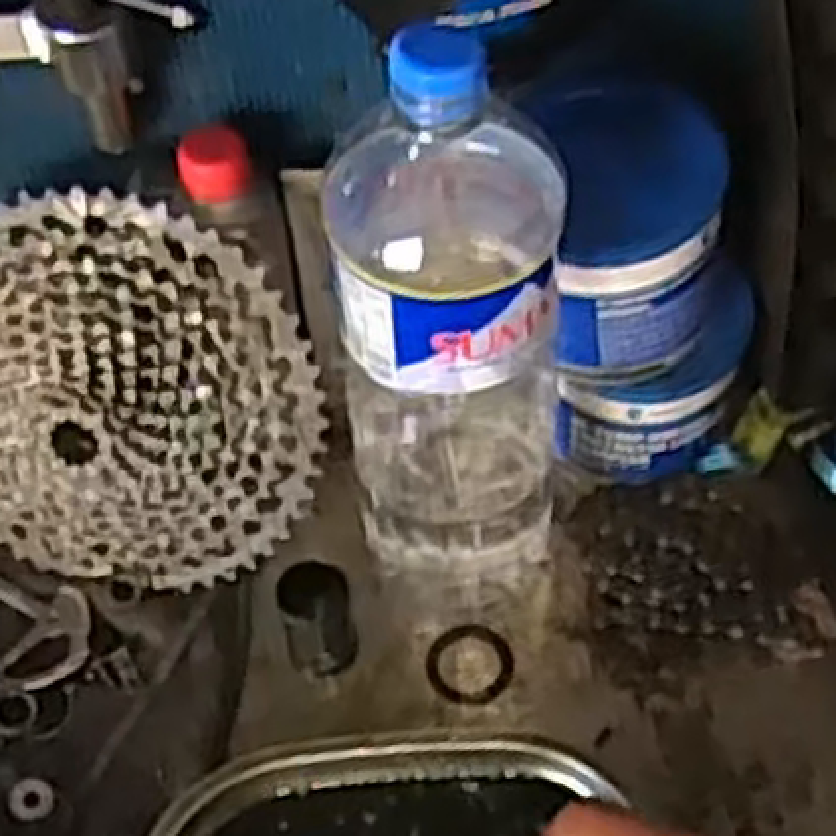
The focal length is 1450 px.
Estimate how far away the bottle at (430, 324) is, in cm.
60.0
